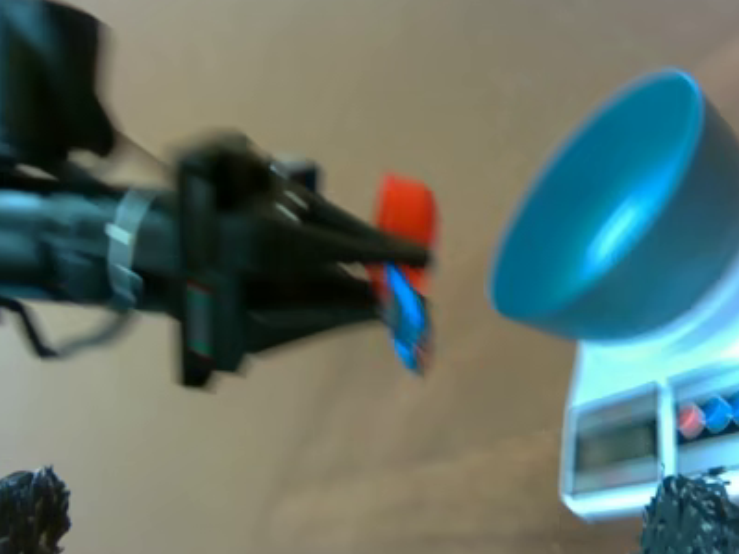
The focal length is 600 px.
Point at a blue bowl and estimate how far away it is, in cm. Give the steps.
Position in the image: (647, 228)
Edges: (529, 323), (726, 126)
Size in pixels = √((726 − 529)² + (323 − 126)²) = 279 px
True size ≈ 14.0 cm
Depth = focal length × true size ÷ size in pixels = 600 × 14.0 ÷ 279 = 30.1 cm
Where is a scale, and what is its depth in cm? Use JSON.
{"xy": [704, 397], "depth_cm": 28.9}
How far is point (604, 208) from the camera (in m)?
0.41
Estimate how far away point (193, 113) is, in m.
0.88
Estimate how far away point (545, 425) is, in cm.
42.5
